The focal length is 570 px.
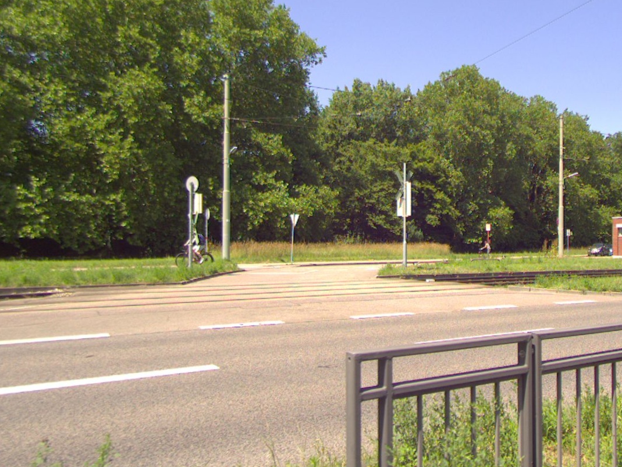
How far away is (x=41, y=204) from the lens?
1354 inches

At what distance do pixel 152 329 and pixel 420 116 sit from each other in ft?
210

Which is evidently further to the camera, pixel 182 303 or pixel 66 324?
pixel 182 303

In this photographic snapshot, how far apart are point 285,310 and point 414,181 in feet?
170

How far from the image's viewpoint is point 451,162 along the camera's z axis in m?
65.1

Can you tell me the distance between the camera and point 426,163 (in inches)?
2435

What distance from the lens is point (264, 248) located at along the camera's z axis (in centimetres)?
3573

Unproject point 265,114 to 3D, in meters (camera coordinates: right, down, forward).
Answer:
(-3.57, -9.40, 48.10)

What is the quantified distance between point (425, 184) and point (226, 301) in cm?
5287

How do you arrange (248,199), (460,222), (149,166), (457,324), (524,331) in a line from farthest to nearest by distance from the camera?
(460,222)
(248,199)
(149,166)
(457,324)
(524,331)

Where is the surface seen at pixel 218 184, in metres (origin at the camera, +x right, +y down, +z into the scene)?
(-6.26, -3.26, 40.89)

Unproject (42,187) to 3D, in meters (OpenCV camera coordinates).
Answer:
(-14.97, -2.50, 34.70)

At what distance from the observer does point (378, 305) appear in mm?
12463

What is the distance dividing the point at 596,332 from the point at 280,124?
1695 inches

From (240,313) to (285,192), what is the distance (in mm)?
36671

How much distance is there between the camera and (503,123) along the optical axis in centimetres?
6829

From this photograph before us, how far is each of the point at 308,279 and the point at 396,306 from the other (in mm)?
6752

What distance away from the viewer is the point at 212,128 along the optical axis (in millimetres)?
47158

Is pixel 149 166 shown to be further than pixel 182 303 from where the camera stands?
Yes

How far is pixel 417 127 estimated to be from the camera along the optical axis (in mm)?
69218

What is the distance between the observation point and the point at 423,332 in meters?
9.23

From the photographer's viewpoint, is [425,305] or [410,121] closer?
[425,305]

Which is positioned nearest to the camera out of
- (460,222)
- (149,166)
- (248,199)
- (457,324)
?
(457,324)
